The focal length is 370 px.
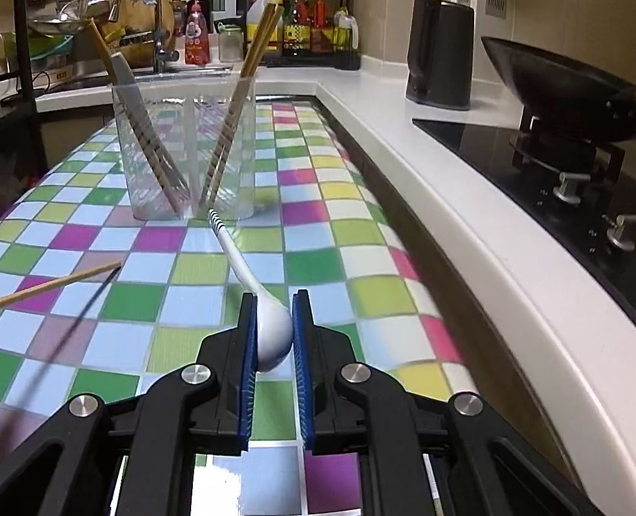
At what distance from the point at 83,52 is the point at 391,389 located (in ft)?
5.40

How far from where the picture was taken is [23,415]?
16.8 cm

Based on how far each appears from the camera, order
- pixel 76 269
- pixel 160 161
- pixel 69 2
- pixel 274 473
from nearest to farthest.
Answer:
pixel 274 473 < pixel 76 269 < pixel 160 161 < pixel 69 2

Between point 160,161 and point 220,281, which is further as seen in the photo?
point 160,161

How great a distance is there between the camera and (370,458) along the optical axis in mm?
62

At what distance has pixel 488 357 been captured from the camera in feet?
0.88

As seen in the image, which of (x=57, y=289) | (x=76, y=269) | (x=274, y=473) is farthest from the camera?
(x=76, y=269)

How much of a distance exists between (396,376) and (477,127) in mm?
525

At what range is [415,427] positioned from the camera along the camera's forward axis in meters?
0.07

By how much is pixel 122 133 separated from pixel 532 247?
1.345 feet

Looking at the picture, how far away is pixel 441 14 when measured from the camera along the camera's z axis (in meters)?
0.61

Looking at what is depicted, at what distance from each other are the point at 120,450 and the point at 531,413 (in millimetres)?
256

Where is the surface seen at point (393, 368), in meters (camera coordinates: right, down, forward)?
(0.053, 0.077, 0.242)

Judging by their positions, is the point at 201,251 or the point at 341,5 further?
the point at 341,5

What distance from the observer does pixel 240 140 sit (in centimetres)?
34.9

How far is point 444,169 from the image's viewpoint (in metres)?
0.42

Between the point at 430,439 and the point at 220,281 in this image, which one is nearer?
the point at 430,439

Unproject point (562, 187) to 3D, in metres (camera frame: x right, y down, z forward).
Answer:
(0.267, -0.066, 0.327)

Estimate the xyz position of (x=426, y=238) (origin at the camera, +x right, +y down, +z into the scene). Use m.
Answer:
(0.119, -0.019, 0.391)

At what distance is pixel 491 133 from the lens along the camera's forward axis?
571 millimetres

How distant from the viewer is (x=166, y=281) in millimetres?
299

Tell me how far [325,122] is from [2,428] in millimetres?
754

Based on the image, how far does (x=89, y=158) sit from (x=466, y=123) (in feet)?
2.20
